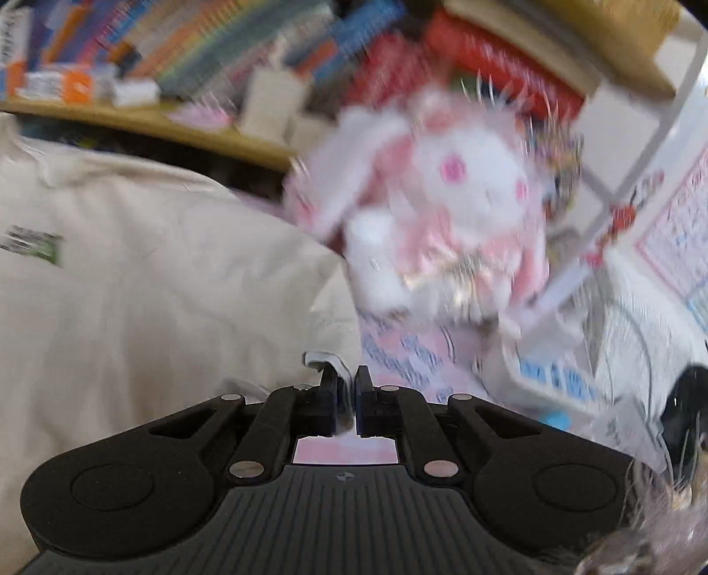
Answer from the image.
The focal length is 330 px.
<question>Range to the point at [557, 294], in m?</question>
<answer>0.329 metres.</answer>
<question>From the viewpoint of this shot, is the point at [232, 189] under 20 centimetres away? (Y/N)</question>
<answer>N.</answer>
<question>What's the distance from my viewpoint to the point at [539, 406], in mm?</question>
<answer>221 millimetres.</answer>
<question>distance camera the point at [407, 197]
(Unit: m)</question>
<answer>0.209 metres.</answer>
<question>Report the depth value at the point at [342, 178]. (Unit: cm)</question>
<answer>22.0 centimetres.</answer>
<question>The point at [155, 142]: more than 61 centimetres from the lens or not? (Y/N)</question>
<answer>N.</answer>
